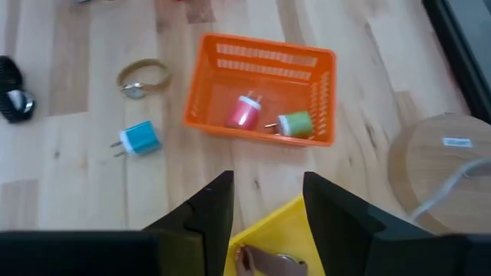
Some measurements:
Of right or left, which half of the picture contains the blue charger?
left
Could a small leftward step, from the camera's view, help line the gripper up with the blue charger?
yes
